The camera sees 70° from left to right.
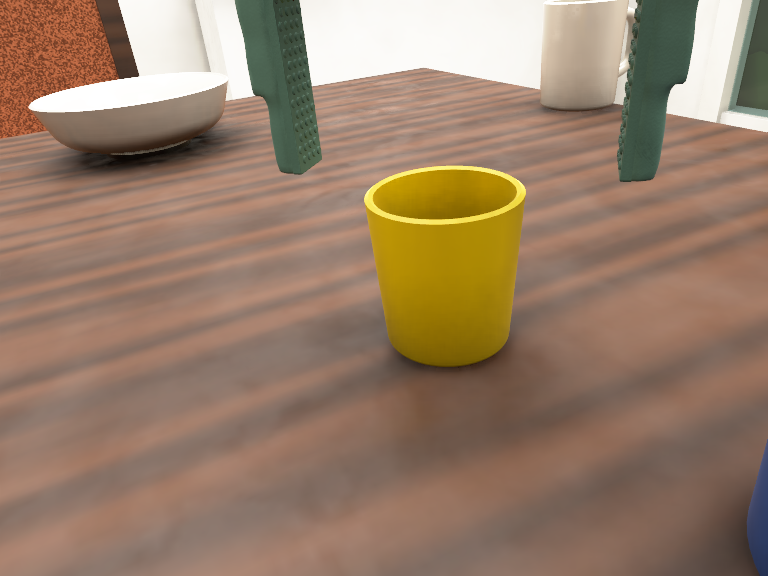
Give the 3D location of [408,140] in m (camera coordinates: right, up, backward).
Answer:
(0.022, 0.133, -0.497)

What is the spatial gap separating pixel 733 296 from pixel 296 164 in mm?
192

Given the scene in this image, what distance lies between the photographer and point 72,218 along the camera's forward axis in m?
0.391

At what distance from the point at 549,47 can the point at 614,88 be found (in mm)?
75

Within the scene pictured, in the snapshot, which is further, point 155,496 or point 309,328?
point 309,328

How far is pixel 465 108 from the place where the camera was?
58.8 centimetres

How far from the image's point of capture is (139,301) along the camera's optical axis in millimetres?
277

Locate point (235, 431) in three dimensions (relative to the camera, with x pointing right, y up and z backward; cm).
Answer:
(-5.1, -5.0, -19.0)

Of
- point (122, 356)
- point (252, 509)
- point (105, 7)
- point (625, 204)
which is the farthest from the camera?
point (105, 7)

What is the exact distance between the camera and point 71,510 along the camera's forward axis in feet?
0.547

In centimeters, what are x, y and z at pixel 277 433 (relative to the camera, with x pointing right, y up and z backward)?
(-3.6, -5.0, -18.8)

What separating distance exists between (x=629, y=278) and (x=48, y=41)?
1197 mm

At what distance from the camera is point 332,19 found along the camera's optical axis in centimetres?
227.1

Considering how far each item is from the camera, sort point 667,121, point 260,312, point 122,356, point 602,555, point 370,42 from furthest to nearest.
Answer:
point 370,42 > point 667,121 > point 260,312 > point 122,356 > point 602,555

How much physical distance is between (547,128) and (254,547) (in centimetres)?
44.3

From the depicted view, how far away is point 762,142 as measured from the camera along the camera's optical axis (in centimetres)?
41.1

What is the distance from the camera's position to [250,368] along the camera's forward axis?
221 millimetres

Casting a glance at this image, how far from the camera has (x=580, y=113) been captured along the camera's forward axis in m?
0.530

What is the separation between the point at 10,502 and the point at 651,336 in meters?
0.232

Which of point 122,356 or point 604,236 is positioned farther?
point 604,236

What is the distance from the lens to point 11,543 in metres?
0.158

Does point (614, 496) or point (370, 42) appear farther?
point (370, 42)

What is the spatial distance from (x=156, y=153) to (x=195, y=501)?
0.437 metres
